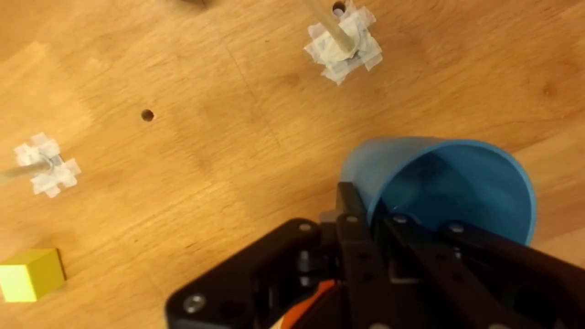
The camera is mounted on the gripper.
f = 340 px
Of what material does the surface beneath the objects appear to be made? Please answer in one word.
Wood
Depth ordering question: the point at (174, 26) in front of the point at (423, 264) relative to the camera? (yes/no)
no
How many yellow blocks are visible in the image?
One block.
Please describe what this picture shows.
A black robotic gripper is positioned at the rim of a blue cup above a wooden surface, with a yellow block and two pale rods fixed by tape nearby.
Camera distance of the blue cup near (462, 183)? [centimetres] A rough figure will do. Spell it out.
nineteen centimetres
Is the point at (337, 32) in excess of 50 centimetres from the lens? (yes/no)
no
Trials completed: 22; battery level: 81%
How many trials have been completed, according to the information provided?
A total of 22 trials have been completed.
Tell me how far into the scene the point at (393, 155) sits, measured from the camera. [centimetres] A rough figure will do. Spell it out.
fifteen centimetres
